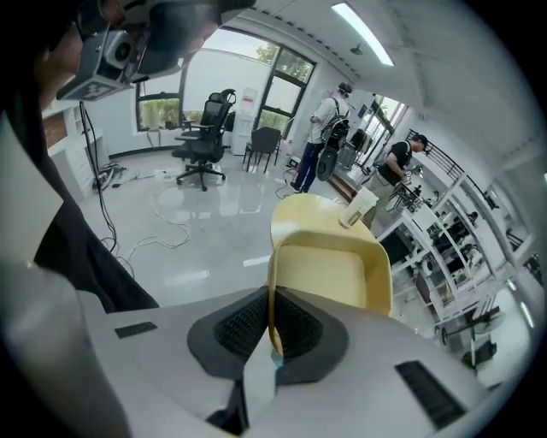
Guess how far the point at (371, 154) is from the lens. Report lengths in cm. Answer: Looks like 498.5cm.
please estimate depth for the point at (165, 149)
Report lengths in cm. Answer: The point at (165, 149) sits about 197.7cm away.
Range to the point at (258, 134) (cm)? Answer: Depth: 159.9cm.
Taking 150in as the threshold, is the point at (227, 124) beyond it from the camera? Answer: no
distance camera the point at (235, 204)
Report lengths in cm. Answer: Looks like 148.3cm.
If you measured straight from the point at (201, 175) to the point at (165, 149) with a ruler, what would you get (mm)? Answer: ~1646mm
